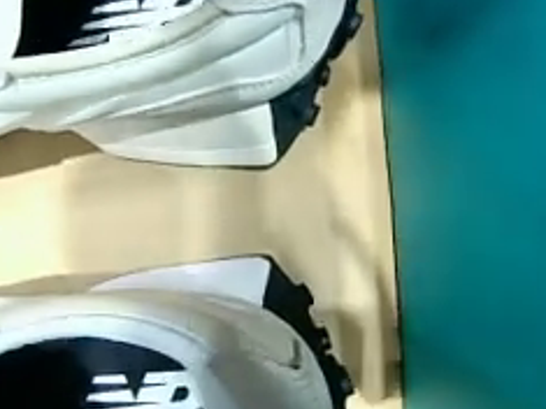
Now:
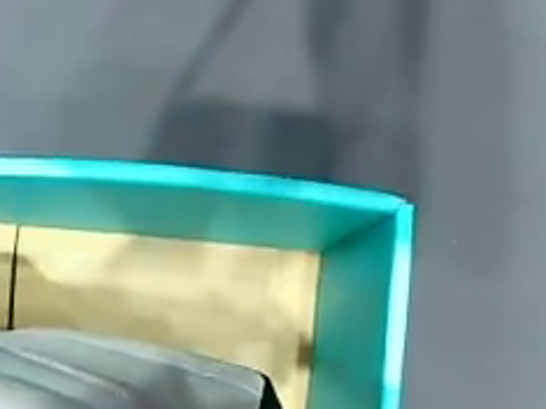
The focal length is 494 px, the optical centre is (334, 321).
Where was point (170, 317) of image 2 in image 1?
hidden
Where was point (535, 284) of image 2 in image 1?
out of view
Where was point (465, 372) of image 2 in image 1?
out of view
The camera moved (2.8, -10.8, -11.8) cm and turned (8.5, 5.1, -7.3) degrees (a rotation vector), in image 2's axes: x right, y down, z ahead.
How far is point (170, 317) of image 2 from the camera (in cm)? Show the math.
In image 1: hidden, so can't triangulate
Depth: about 31.1 cm
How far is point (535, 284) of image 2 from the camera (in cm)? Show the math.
In image 1: out of view, so can't triangulate
Depth: about 39.2 cm
